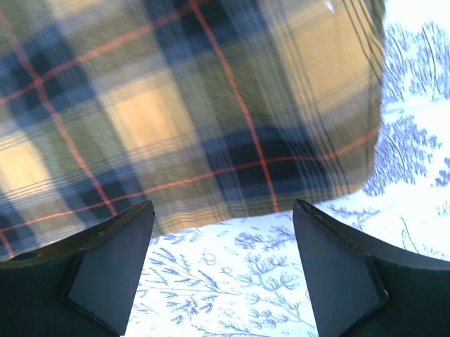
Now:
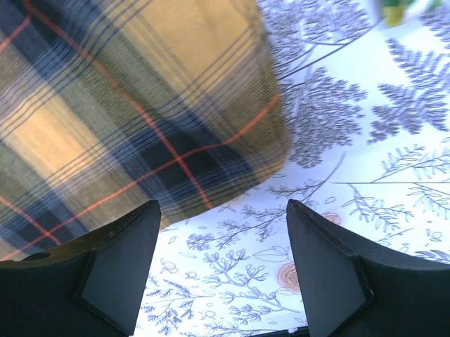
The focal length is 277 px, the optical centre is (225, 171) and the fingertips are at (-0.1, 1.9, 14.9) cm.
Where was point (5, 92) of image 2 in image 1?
[127, 68]
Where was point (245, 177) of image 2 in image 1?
[321, 191]
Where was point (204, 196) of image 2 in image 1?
[274, 200]
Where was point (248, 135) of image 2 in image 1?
[342, 156]
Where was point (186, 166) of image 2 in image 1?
[267, 169]
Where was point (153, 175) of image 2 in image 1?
[232, 171]
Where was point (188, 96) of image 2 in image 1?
[306, 112]
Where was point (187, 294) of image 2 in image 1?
[214, 288]
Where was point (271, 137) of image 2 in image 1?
[360, 163]
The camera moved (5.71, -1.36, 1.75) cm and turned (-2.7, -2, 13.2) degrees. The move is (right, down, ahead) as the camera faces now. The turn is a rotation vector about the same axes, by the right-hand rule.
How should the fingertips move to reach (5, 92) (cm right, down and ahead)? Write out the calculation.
In image 1: (127, 68)
Lens distortion: small
With the camera's turn undone = (127, 68) rotated by (2.7, 2, -13.2) degrees = (114, 79)
Shift in x = 114 - 5 = 109 px
Pixels from centre = 114 - 225 = -111 px
Depth = (focal length · move right - pixels from centre · move ahead) / shift = (277 · 5.71 - (-111) · 1.75) / 109 = (1581.67 - (-194.25)) / 109 = 1775.92 / 109 = 16.3 cm
Right of the camera ≈ -13.1 cm
Down from the camera ≈ -4.7 cm
Offset = (right, down, depth) - fingertips = (-13.1, -4.7, 16.3) - (-0.1, 1.9, 14.9) = (-13.0, -6.6, 1.4) cm
Between the fingers? no
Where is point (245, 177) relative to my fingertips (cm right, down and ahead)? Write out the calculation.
In image 1: (321, 191)
Lens distortion: small
With the camera's turn undone = (321, 191) rotated by (2.7, 2, -13.2) degrees = (332, 154)
Shift in x = 332 - 245 = 87 px
Pixels from centre = 332 - 225 = 107 px
Depth = (focal length · move right - pixels from centre · move ahead) / shift = (277 · 5.71 - 107 · 1.75) / 87 = (1581.67 - 187.25) / 87 = 1394.42 / 87 = 16.0 cm
Right of the camera = (x - centre x) · depth / focal length = (245 - 225) · 16.0 / 277 = 1.2 cm
Down from the camera = (y - centre y) · depth / focal length = (177 - 171) · 16.0 / 277 = 0.3 cm
Offset = (right, down, depth) - fingertips = (1.2, 0.3, 16.0) - (-0.1, 1.9, 14.9) = (1.3, -1.6, 1.1) cm
Between the fingers? no
